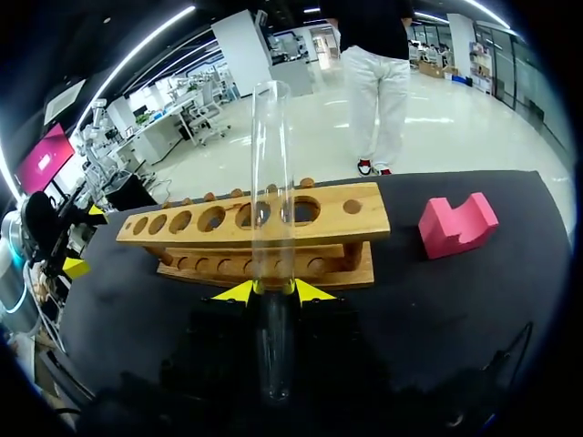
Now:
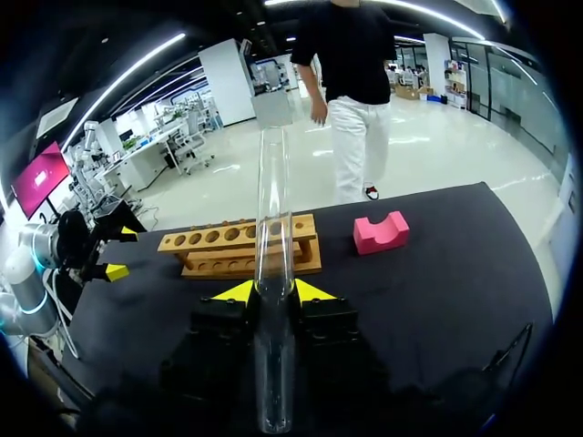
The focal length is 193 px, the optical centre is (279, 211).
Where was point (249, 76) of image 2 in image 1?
[266, 47]
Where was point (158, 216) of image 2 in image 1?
[171, 188]
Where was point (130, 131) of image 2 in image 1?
[144, 107]
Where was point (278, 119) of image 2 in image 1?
[298, 89]
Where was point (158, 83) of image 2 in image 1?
[171, 58]
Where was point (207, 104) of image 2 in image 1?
[223, 76]
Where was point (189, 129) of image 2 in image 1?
[204, 100]
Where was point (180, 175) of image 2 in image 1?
[195, 146]
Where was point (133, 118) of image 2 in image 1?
[147, 94]
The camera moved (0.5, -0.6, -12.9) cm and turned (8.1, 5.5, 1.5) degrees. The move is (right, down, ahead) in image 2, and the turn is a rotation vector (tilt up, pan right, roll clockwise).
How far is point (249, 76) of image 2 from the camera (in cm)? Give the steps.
In image 1: (266, 47)
Lens distortion: too large to triangulate
Depth by eye ~ 393.7 cm
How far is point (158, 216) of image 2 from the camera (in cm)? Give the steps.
In image 1: (171, 188)
Lens distortion: too large to triangulate
Depth by eye ~ 208.5 cm
